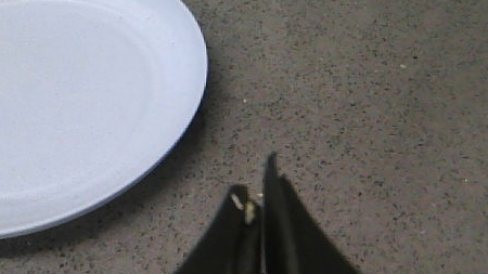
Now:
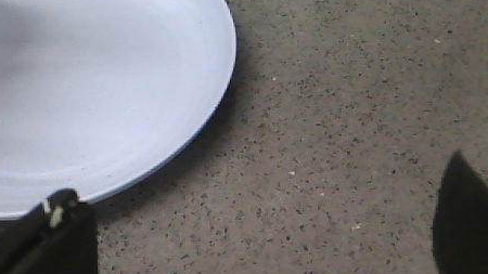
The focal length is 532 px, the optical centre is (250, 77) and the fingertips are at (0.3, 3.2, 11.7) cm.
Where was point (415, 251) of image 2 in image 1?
[379, 273]
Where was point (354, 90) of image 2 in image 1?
[322, 113]
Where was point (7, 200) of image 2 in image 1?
out of view
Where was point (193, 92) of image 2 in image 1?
[163, 113]
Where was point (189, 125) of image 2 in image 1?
[158, 146]
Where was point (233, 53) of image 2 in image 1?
[204, 75]
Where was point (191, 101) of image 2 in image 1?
[161, 122]
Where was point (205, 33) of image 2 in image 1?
[177, 54]
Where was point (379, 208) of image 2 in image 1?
[344, 230]
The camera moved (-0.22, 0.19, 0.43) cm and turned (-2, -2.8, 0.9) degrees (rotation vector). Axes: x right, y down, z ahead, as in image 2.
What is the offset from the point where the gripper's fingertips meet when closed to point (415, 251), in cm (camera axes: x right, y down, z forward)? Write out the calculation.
Same point in image 1: (379, 273)
Lens distortion: small
Corrected for the turn = (379, 273) rotated by (2, 2.8, -0.9) degrees = (408, 252)
Shift in x = 408 - 415 = -7 px, too small to triangulate
Estimated depth ≈ 27.8 cm
Right of the camera = (x - centre x) × depth / focal length = (415 - 250) × 27.8 / 532 = 8.6 cm
Down from the camera = (y - centre y) × depth / focal length = (251 - 77) × 27.8 / 532 = 9.1 cm
From the fingertips = (right, down, depth) - fingertips = (8.6, 9.1, 27.8) - (0.3, 3.2, 11.7) = (8.3, 5.9, 16.1) cm
If I closed now, would that point be between the fingertips? no
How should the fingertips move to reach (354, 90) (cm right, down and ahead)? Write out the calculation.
Same point in image 1: (322, 113)
Lens distortion: small
Corrected for the turn = (322, 113) rotated by (2, 2.8, -0.9) degrees = (349, 93)
Shift in x = 349 - 354 = -5 px, too small to triangulate
Estimated depth ≈ 34.8 cm
Right of the camera = (x - centre x) × depth / focal length = (354 - 250) × 34.8 / 532 = 6.8 cm
Down from the camera = (y - centre y) × depth / focal length = (90 - 77) × 34.8 / 532 = 0.9 cm
From the fingertips = (right, down, depth) - fingertips = (6.8, 0.9, 34.8) - (0.3, 3.2, 11.7) = (6.5, -2.3, 23.1) cm
If I closed now, would that point be between the fingertips? no
